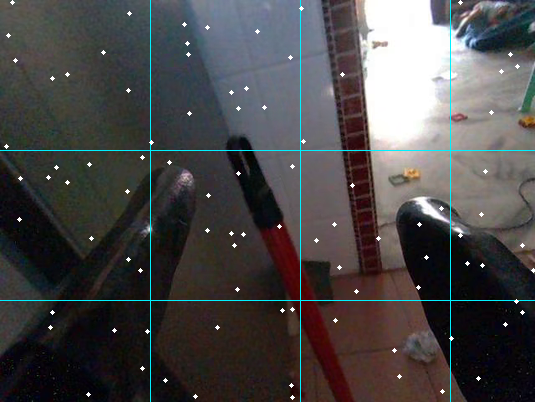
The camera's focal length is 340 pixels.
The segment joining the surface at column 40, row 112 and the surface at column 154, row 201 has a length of 222 millimetres.
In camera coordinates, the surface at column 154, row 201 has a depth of 81 millimetres.
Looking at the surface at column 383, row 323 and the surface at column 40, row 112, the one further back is the surface at column 383, row 323.
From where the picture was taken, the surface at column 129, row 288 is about 64 millimetres away.
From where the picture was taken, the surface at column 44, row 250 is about 243 millimetres away.
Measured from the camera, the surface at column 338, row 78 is 782 millimetres away.
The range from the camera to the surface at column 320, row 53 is 758 millimetres.
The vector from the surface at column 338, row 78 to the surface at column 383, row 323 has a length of 661 millimetres.
